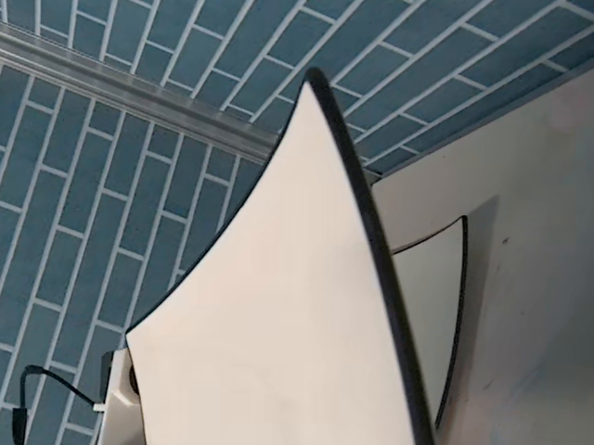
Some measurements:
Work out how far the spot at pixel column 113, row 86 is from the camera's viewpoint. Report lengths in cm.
It's about 81 centimetres away.

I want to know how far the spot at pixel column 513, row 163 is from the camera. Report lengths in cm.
It's roughly 63 centimetres from the lens.

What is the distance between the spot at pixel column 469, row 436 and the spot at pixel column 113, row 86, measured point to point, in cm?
That's roughly 56 centimetres.

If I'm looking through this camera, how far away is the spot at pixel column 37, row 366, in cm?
Somewhere near 69 centimetres.

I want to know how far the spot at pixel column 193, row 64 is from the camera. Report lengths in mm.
It's roughly 759 millimetres from the lens.

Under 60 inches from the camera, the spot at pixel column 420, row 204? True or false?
true

